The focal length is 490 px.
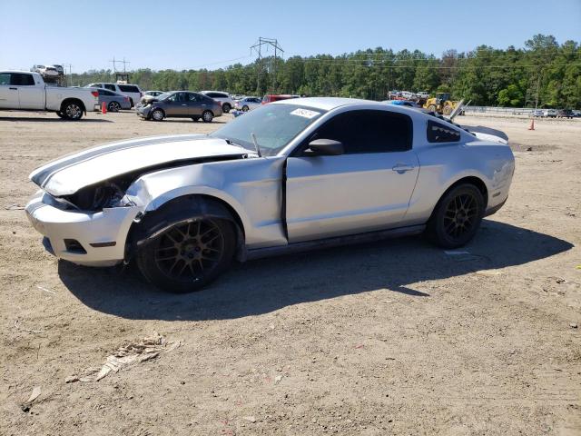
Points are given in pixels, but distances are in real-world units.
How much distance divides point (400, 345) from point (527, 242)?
3.41m

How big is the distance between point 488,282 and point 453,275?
0.32 metres

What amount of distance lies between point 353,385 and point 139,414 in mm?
1211

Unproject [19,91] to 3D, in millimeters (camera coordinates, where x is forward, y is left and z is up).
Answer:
(18391, 10089, 4715)

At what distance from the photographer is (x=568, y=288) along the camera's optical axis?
4.62 metres

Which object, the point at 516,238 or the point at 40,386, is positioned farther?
the point at 516,238

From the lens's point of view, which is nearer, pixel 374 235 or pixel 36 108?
pixel 374 235

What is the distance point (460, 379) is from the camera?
3.04 meters

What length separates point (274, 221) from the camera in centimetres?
425

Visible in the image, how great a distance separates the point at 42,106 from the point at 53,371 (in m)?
18.9

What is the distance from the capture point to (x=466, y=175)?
210 inches

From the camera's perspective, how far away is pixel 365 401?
277 centimetres

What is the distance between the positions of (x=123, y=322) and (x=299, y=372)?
53.6 inches

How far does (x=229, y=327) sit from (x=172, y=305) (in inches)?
21.7

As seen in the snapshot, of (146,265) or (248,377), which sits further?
(146,265)

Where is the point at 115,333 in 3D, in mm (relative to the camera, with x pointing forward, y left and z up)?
(3365, 1191, -789)

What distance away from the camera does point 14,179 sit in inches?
308

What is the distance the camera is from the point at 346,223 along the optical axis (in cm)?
465

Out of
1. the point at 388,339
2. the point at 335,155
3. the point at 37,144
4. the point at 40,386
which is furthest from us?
the point at 37,144

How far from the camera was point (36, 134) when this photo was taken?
14.0 m

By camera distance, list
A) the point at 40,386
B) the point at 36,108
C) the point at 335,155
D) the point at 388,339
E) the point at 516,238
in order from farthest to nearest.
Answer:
1. the point at 36,108
2. the point at 516,238
3. the point at 335,155
4. the point at 388,339
5. the point at 40,386

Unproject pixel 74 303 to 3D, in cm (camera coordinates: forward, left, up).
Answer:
(376, 164, -65)

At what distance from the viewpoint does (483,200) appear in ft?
18.4
